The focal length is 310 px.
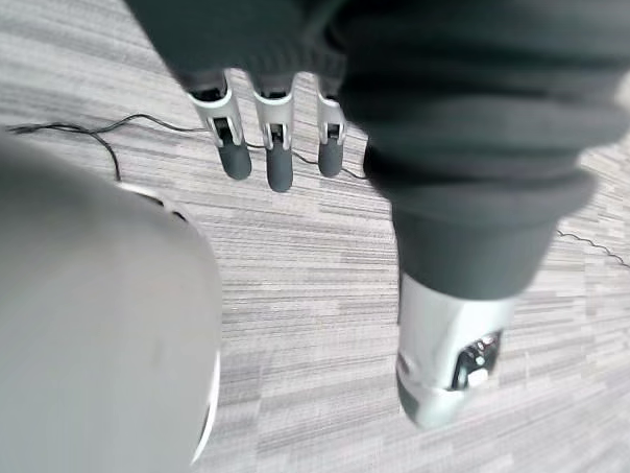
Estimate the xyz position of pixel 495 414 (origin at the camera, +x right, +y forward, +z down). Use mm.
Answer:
(565, 960, 554)

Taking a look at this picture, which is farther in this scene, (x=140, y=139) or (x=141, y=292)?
(x=140, y=139)

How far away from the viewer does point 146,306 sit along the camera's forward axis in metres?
0.14

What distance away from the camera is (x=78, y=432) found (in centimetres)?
10.8

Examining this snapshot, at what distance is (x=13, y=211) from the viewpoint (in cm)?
10.5

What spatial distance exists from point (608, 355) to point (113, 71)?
6.691ft

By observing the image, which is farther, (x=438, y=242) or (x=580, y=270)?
(x=580, y=270)

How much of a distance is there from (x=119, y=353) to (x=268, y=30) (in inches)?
4.82

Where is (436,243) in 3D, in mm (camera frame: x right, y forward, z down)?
(25, 64, 1)

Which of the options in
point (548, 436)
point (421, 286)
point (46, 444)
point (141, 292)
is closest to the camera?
point (421, 286)

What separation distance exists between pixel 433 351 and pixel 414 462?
0.93 m

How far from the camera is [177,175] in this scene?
0.57 meters

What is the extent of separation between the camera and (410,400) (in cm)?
7.4

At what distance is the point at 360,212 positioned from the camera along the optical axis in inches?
30.37

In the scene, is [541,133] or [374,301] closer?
[541,133]

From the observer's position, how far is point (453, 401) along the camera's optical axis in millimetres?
70

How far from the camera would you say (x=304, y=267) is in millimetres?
687

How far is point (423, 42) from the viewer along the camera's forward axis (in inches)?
2.00

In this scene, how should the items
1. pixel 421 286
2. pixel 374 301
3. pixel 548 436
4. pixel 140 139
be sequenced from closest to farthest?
pixel 421 286 → pixel 140 139 → pixel 374 301 → pixel 548 436

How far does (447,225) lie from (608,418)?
2.00 m

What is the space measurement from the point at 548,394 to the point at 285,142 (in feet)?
4.68

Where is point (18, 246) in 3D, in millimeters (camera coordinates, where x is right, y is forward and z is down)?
(-95, 104, 3)

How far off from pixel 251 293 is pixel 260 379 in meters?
0.17
